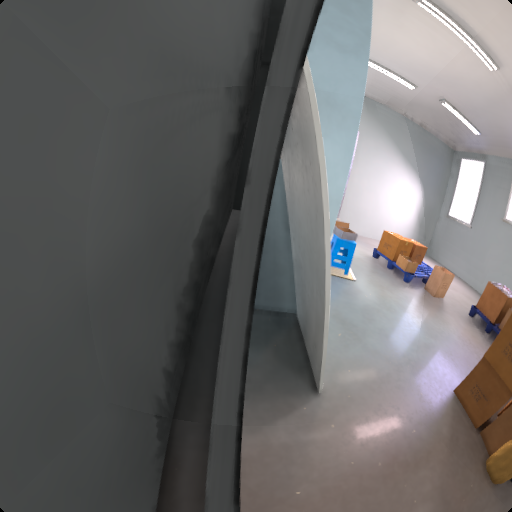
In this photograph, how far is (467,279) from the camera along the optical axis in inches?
124.75

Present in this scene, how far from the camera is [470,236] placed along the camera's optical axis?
3182 millimetres

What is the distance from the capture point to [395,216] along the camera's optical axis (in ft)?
13.960

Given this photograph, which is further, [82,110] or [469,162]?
[469,162]

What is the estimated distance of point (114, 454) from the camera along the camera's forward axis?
0.631ft

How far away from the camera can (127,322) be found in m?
0.300

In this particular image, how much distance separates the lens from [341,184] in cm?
113.5

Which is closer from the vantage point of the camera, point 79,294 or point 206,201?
point 79,294

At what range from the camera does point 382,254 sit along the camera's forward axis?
9.578 ft

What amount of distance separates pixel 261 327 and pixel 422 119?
16.791 ft

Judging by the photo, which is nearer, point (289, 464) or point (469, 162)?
point (289, 464)

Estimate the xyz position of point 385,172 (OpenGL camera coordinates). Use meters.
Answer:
(2.785, 1.796, -3.844)

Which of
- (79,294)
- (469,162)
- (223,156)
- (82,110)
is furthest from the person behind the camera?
(469,162)

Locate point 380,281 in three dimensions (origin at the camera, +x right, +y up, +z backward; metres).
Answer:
(1.509, -0.309, -2.317)

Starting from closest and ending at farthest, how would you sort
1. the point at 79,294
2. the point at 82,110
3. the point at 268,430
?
the point at 82,110
the point at 79,294
the point at 268,430

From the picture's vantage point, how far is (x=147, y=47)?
15.4 centimetres

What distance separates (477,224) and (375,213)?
262.9 cm

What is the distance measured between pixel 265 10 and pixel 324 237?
219.3 centimetres

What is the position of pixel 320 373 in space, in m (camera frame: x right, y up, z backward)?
(0.283, -0.515, -0.825)

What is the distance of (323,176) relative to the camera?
1.629ft

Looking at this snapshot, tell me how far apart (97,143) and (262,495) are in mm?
1002

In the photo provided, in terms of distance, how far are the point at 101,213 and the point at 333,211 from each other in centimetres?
120.4

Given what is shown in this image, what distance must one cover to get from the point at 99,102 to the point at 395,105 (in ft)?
16.568
